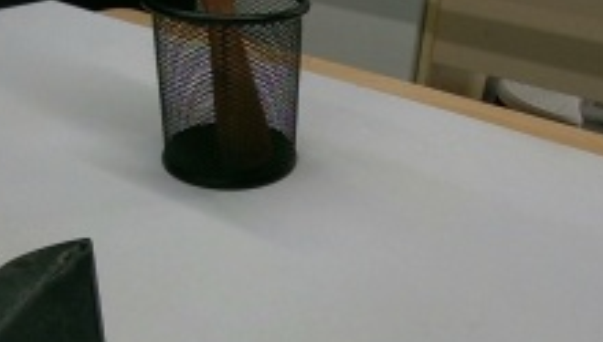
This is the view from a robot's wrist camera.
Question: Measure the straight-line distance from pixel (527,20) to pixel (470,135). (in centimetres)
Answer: I'd say 112.2cm.

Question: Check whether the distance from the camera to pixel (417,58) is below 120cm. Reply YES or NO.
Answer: NO

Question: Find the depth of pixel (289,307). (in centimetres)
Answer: It's roughly 25.5cm from the lens.

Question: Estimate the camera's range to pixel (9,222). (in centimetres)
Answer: The camera is 30.4cm from pixel (9,222).

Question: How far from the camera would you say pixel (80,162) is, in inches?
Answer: I'd estimate 14.4in.

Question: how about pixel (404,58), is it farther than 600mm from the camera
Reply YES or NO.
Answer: YES

